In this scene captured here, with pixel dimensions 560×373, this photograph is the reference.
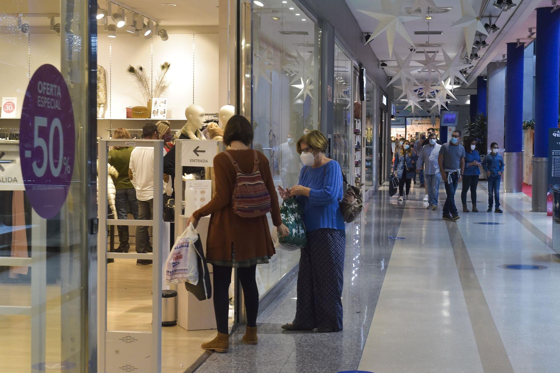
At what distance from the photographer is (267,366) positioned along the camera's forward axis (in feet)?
11.5

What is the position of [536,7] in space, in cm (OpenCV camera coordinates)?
(553, -385, 1284)

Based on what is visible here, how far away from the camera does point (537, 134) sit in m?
13.4

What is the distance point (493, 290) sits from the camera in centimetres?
551

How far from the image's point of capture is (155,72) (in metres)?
9.70

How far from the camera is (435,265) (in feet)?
22.0

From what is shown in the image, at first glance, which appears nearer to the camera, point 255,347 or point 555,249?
point 255,347

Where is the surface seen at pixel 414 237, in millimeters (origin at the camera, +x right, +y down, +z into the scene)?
(1993, 755, 8828)

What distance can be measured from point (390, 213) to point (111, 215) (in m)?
6.68

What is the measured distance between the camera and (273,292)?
518 cm

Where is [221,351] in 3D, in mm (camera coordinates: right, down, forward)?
(-363, 1025, 3711)

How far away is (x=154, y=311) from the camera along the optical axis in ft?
10.2

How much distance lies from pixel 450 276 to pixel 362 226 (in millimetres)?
4007

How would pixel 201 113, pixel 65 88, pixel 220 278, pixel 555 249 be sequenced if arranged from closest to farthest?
1. pixel 65 88
2. pixel 220 278
3. pixel 201 113
4. pixel 555 249

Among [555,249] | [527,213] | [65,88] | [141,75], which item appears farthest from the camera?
[527,213]

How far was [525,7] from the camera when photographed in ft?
39.8

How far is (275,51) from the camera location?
5395mm

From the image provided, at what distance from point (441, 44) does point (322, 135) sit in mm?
13254

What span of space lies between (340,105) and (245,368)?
22.4ft

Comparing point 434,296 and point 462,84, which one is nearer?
point 434,296

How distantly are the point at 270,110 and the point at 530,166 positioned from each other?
18361mm

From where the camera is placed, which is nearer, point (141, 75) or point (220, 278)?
point (220, 278)

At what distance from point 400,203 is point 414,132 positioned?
3670cm
